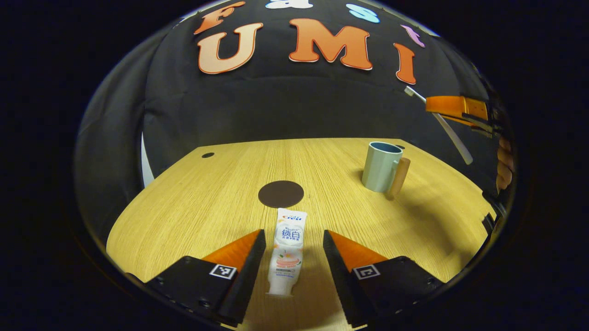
The dark round coaster at pixel (280, 194) appears at a camera distance of 0.302 meters.
Point (352, 254) and the dark round coaster at pixel (280, 194) sit about 0.224 meters from each other.
Seen from the camera, the wooden handle at pixel (399, 176) lies further off than point (352, 254) by about 0.130 meters.
Along the camera's viewing axis, the pale wood-grain worktop at pixel (193, 202) is 0.269 meters out.
Of point (222, 250) and point (307, 67), the more distant from the viewpoint is point (307, 67).
